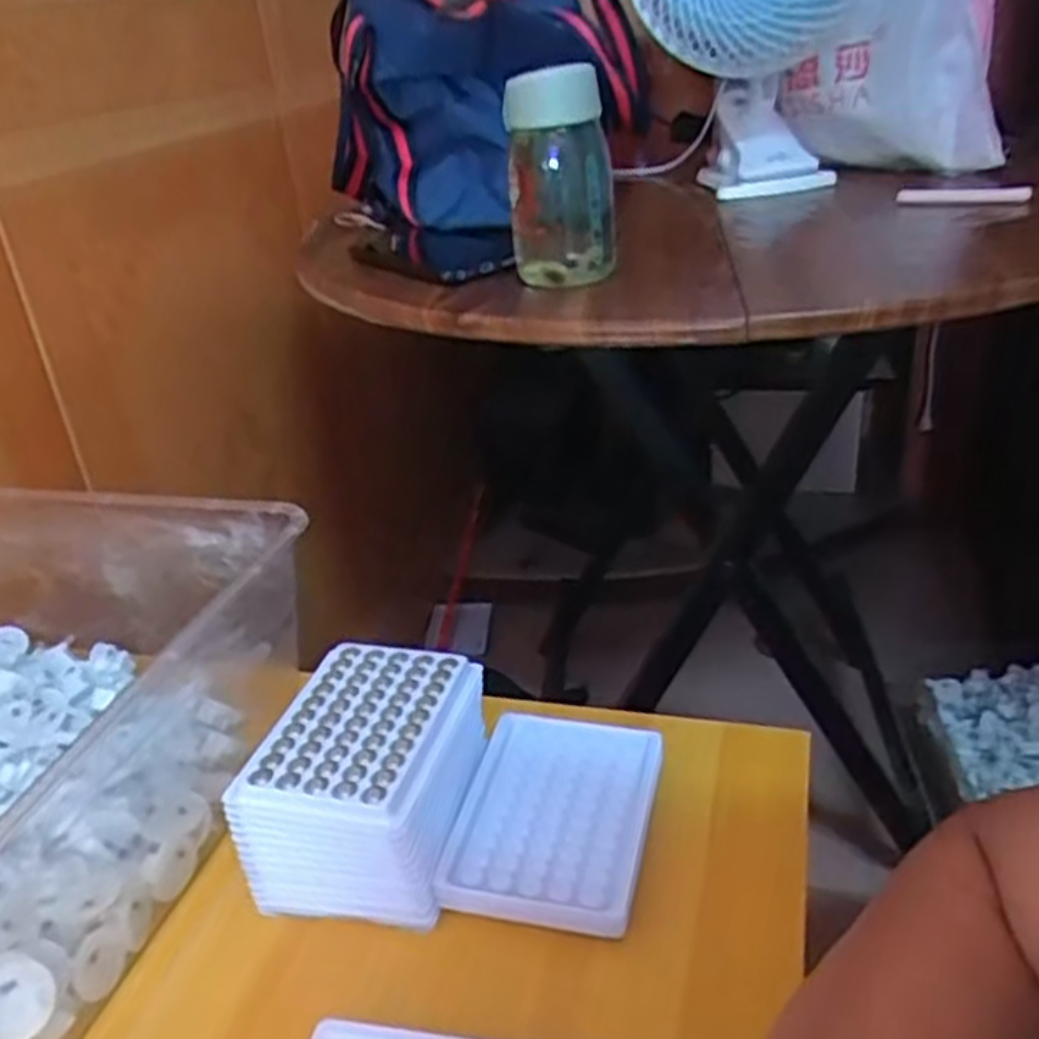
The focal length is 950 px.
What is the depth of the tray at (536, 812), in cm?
51.4
